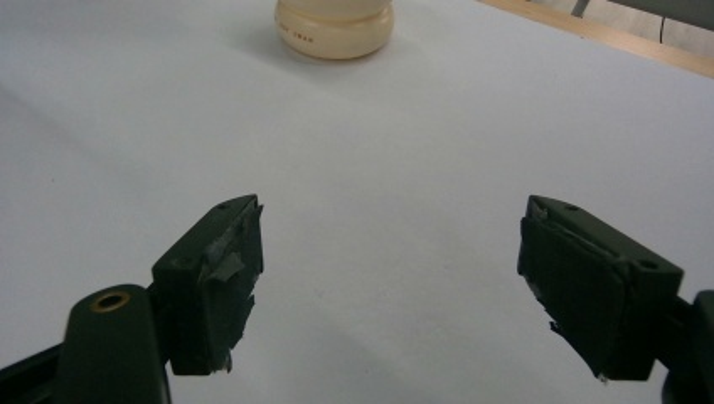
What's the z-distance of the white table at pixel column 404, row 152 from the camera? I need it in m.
It's roughly 0.240 m from the lens.
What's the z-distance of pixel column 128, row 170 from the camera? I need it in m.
It's roughly 0.219 m from the lens.
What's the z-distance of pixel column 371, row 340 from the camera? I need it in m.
It's roughly 0.165 m from the lens.
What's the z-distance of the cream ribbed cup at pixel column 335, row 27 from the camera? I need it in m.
It's roughly 0.277 m from the lens.
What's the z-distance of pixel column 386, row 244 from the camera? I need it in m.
It's roughly 0.196 m from the lens.
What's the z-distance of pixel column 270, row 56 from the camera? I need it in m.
It's roughly 0.303 m from the lens.
